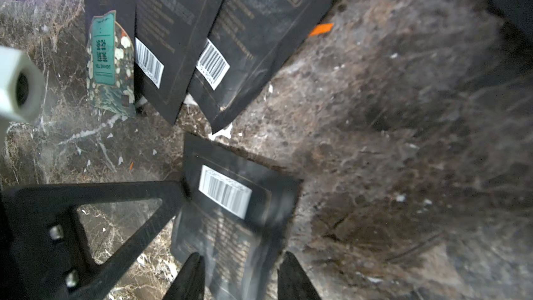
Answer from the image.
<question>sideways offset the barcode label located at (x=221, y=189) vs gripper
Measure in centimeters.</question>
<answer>1.1 cm to the left or so.</answer>
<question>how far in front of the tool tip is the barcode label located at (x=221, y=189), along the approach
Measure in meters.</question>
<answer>About 0.040 m.</answer>
